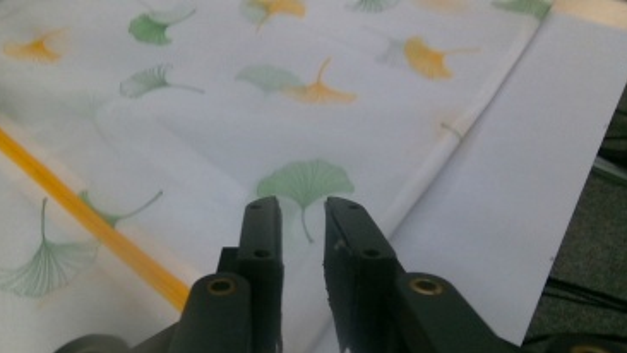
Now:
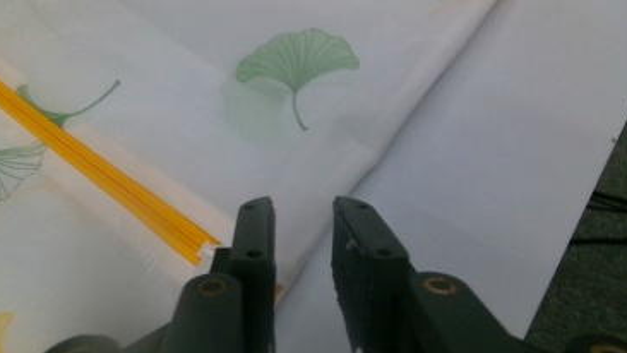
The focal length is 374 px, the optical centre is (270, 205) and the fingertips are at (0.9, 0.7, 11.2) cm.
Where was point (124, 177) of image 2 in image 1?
[163, 272]
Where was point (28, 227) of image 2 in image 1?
[81, 311]
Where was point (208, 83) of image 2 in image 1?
[233, 197]
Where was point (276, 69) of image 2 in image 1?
[289, 189]
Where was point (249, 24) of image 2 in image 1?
[268, 152]
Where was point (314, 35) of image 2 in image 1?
[319, 164]
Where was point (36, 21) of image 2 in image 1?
[99, 139]
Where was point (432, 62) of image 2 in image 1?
[411, 191]
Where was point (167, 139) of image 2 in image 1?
[199, 242]
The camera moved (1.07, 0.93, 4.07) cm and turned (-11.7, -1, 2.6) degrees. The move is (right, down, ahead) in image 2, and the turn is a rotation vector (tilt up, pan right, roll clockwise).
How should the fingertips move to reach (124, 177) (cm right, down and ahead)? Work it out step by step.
Same point in image 1: (163, 272)
Lens distortion: small
With the camera's turn undone = (163, 272) rotated by (11.7, 1, -2.6) degrees = (173, 199)
Parallax in x = 173 - 124 = 49 px
Pixels from centre = 173 - 270 = -97 px
Depth = (focal length × move right - pixels from centre × move ahead) / parallax = (374 × 1.07 - (-97) × 4.07) / 49 = (400.18 - (-394.79)) / 49 = 794.97 / 49 = 16.2 cm
Right of the camera = (x - centre x) × depth / focal length = (124 - 270) × 16.2 / 374 = -6.3 cm
Down from the camera = (y - centre y) × depth / focal length = (177 - 205) × 16.2 / 374 = -1.2 cm
From the fingertips = (right, down, depth) - fingertips = (-6.3, -1.2, 16.2) - (0.9, 0.7, 11.2) = (-7.2, -1.9, 5.0) cm
Between the fingers? no
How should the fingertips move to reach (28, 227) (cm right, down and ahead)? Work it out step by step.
Same point in image 1: (81, 311)
Lens distortion: small
With the camera's turn undone = (81, 311) rotated by (11.7, 1, -2.6) degrees = (99, 239)
Parallax in x = 99 - 28 = 71 px
Pixels from centre = 99 - 270 = -171 px
Depth = (focal length × move right - pixels from centre × move ahead) / parallax = (374 × 1.07 - (-171) × 4.07) / 71 = (400.18 - (-695.97)) / 71 = 1096.15 / 71 = 15.4 cm
Right of the camera = (x - centre x) × depth / focal length = (28 - 270) × 15.4 / 374 = -10.0 cm
Down from the camera = (y - centre y) × depth / focal length = (227 - 205) × 15.4 / 374 = 0.9 cm
From the fingertips = (right, down, depth) - fingertips = (-10.0, 0.9, 15.4) - (0.9, 0.7, 11.2) = (-10.9, 0.2, 4.2) cm
Between the fingers? no
